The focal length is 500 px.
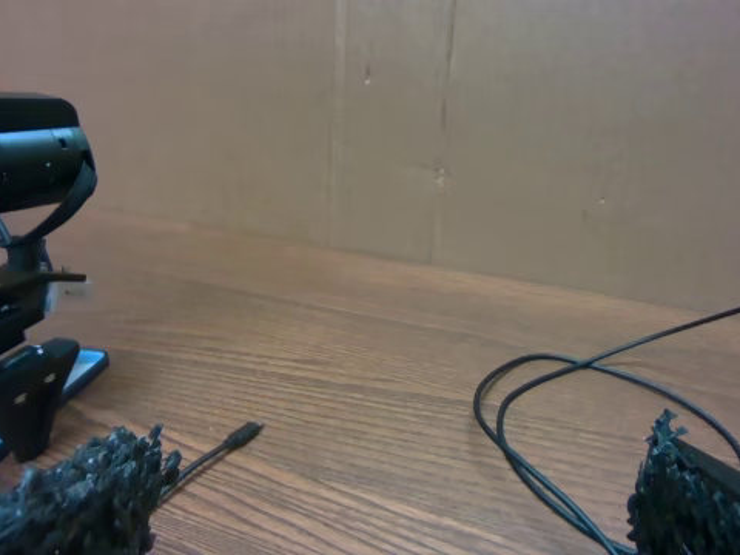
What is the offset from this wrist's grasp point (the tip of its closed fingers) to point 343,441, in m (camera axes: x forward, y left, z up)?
(0.268, 0.025, -0.084)

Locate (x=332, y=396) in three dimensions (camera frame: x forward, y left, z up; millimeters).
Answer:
(409, 30, -97)

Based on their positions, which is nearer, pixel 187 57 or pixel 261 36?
pixel 261 36

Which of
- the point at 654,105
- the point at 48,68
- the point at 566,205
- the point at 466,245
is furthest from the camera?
the point at 48,68

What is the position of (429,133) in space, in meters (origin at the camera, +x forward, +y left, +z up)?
(0.608, -0.074, 0.176)

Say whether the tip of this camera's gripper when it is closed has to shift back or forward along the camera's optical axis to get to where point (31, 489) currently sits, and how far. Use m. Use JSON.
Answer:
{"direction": "back", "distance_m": 0.024}

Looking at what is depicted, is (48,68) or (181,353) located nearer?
(181,353)

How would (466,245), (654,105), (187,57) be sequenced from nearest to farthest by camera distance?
(654,105)
(466,245)
(187,57)

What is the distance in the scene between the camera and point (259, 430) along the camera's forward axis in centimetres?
37.3

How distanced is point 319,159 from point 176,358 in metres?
0.33

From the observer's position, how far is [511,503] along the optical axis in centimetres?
31.3

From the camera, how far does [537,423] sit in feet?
1.25

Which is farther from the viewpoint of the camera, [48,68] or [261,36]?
[48,68]

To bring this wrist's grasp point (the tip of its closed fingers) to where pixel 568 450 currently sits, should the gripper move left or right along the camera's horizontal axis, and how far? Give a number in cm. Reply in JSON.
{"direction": "right", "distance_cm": 13.8}

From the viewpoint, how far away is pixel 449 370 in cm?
44.3

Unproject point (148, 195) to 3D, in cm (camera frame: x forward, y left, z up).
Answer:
(80.8, 34.6, 13.0)

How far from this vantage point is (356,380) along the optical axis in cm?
43.1

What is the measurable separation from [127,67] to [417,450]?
693 millimetres

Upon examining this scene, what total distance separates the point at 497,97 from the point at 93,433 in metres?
0.51

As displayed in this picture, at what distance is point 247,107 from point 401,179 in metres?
0.24

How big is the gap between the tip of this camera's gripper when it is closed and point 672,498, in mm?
47

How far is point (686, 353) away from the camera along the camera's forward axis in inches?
18.49

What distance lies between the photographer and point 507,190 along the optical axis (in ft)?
1.95

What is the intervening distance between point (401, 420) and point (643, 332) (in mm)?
297

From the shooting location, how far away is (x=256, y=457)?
0.35 metres

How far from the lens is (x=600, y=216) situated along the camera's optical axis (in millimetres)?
564

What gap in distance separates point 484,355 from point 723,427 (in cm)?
19.8
